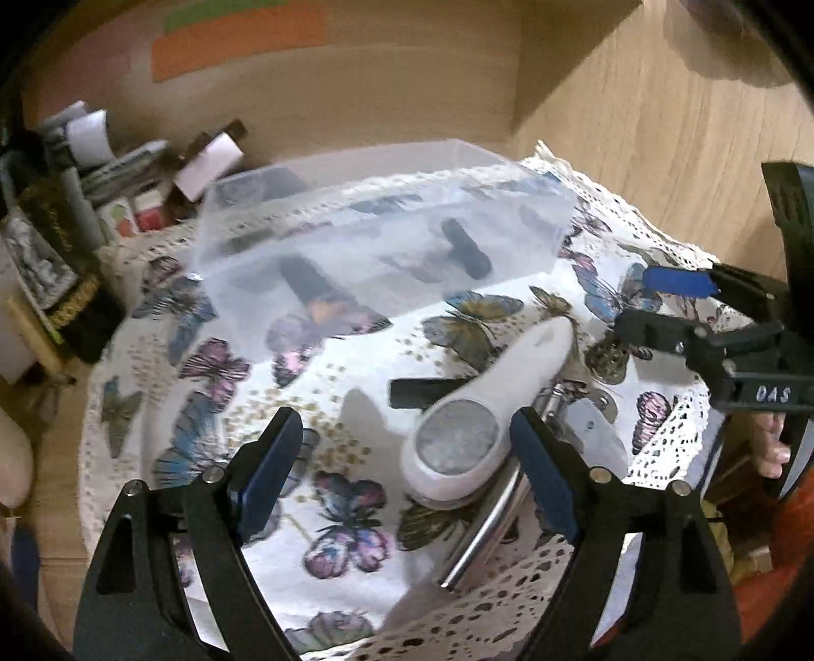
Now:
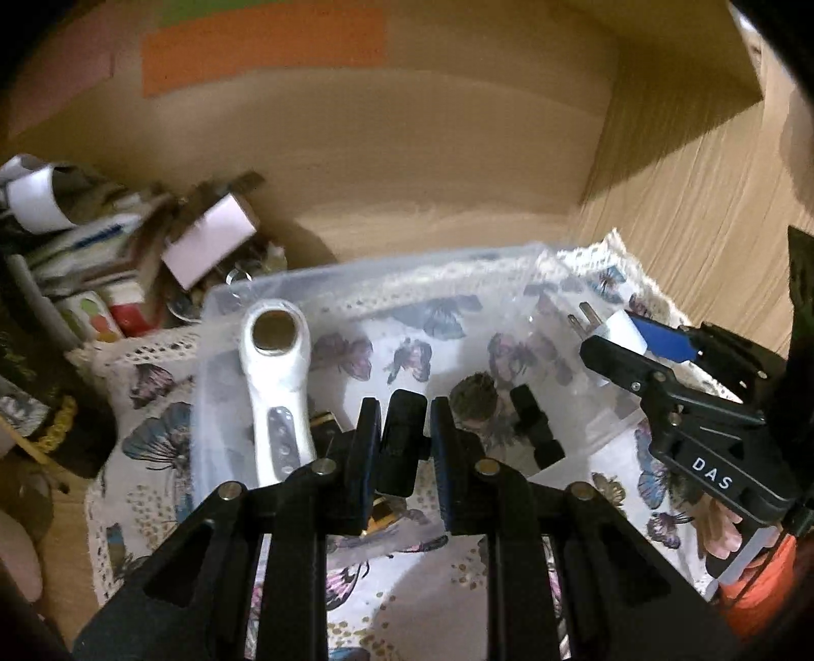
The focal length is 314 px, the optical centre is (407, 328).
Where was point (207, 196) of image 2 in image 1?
[207, 137]
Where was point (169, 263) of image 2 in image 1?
[179, 183]
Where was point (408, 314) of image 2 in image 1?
[362, 206]
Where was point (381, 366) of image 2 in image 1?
[339, 234]
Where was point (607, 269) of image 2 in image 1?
[542, 175]
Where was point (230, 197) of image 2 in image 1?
[224, 134]
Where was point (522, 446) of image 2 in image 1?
[456, 268]
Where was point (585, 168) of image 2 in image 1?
[510, 100]
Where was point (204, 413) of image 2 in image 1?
[206, 220]
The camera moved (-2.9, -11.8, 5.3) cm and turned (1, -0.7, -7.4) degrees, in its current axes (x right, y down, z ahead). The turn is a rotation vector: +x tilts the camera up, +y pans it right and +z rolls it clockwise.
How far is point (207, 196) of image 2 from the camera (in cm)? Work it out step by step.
Same point in image 1: (207, 137)
Lens distortion: too large to triangulate
Depth by eye: about 17.6 cm
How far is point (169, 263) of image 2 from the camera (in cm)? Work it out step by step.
Same point in image 1: (179, 183)
Lens distortion: too large to triangulate
Depth by eye: about 17.3 cm
